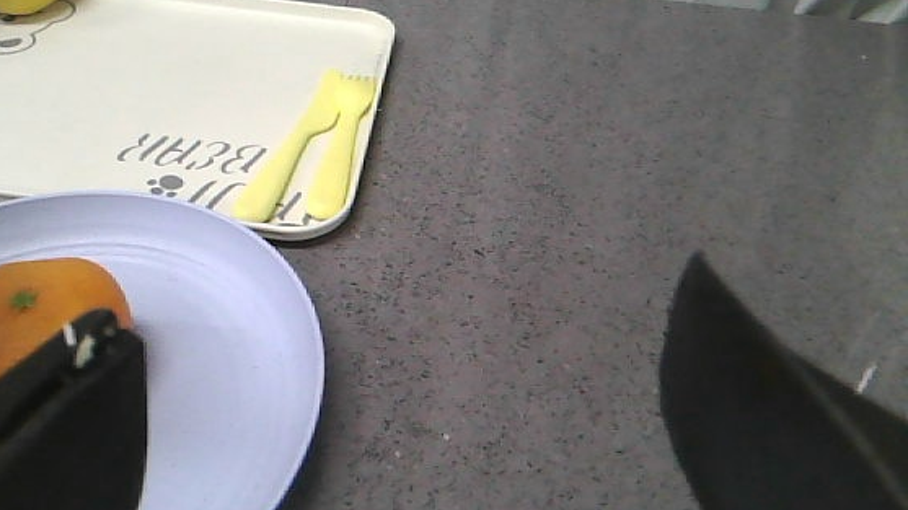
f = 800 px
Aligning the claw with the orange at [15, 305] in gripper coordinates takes 14.2 centimetres left and 9.4 centimetres down.
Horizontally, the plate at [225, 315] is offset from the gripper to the left.
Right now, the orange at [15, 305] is 23.7 centimetres from the gripper tips.
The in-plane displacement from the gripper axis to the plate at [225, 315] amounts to 7.7 centimetres left and 13.7 centimetres down.
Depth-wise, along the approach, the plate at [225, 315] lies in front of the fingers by 22.5 centimetres.
